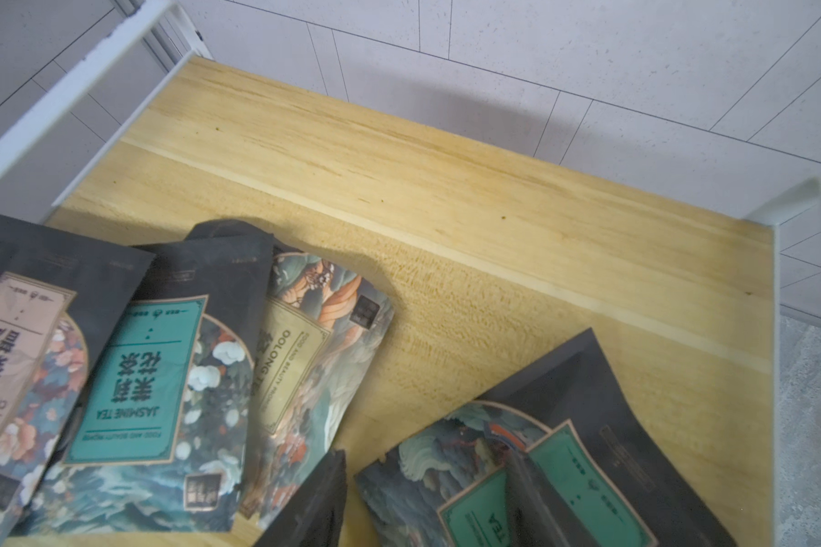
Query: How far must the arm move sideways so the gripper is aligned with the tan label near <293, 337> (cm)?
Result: left 4.7
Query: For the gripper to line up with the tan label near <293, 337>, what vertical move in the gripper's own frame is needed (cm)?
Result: up 2.6
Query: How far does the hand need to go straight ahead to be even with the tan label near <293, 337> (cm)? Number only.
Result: 2.6
